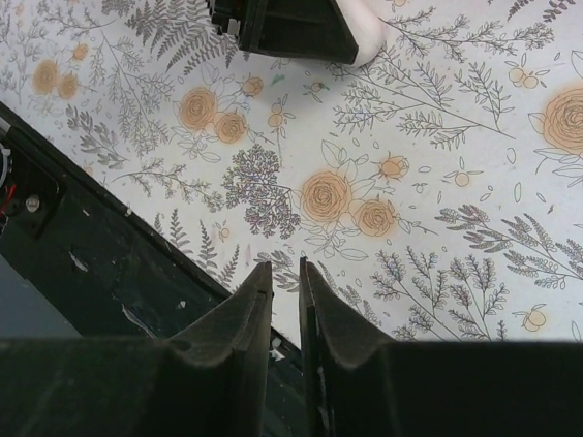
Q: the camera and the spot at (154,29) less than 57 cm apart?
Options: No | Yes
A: Yes
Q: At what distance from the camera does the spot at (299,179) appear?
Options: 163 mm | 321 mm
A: 321 mm
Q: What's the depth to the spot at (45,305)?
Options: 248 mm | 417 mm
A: 417 mm
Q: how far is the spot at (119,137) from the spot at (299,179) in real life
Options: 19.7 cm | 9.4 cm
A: 19.7 cm
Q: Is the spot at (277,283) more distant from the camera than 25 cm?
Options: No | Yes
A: Yes
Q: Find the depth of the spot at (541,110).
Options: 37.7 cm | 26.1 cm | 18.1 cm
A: 26.1 cm
